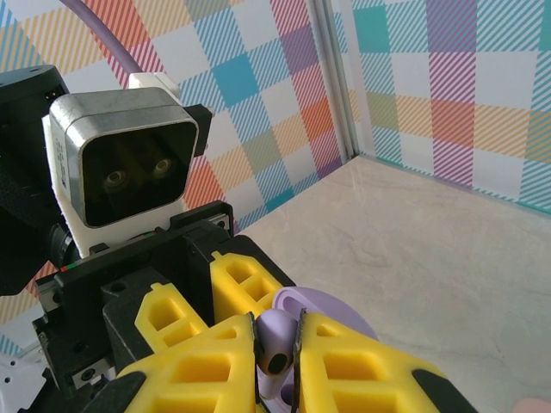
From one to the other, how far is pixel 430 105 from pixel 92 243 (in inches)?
26.97

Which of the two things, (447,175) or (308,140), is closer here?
(447,175)

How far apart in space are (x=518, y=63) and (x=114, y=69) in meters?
0.655

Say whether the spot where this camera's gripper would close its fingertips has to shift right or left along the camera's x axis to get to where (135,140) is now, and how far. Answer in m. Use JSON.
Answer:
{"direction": "left", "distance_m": 0.044}

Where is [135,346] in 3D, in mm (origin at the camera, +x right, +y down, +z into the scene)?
(-44, 44, 108)

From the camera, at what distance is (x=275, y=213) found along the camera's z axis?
79.8cm

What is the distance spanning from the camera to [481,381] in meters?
0.394

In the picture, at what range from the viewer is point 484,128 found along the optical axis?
1.947 feet

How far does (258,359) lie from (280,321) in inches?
0.54

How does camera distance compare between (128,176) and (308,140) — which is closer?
(128,176)

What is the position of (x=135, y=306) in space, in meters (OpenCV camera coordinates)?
(-0.048, 0.035, 0.119)

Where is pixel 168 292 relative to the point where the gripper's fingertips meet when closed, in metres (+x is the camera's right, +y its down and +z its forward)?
(-0.039, -0.004, 0.031)

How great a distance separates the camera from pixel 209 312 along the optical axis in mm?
155

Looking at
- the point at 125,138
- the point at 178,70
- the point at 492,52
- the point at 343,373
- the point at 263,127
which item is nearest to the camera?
the point at 343,373

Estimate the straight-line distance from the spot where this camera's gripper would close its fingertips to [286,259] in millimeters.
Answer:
575

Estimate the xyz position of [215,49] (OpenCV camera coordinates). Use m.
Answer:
(-0.112, -0.317, 0.674)

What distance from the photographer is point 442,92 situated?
24.68 inches

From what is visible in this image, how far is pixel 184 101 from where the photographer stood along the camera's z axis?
2.222 ft

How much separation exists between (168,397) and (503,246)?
613 mm

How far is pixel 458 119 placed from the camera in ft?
2.056

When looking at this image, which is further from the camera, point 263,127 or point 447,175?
point 263,127

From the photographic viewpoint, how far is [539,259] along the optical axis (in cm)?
49.5

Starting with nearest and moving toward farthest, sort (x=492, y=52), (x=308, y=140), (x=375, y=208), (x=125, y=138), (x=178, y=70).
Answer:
(x=125, y=138), (x=492, y=52), (x=178, y=70), (x=375, y=208), (x=308, y=140)

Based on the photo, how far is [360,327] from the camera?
0.111m

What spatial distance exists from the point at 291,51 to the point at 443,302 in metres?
0.598

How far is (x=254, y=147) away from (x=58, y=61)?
41.0cm

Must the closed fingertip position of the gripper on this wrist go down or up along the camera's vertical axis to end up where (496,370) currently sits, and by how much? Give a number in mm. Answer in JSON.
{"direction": "down", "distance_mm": 158}
